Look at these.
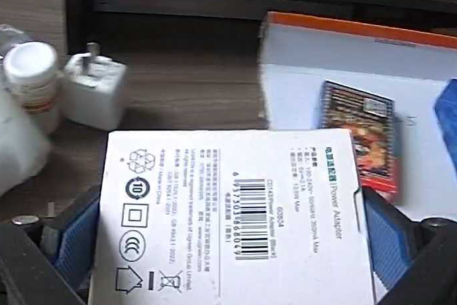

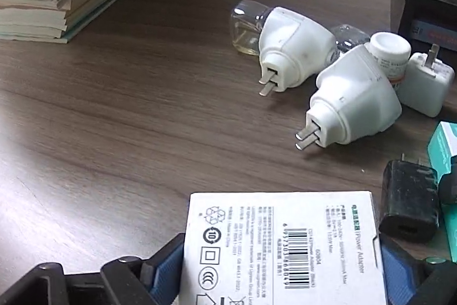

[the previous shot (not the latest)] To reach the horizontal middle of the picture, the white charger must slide right.
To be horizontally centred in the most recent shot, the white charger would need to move left.
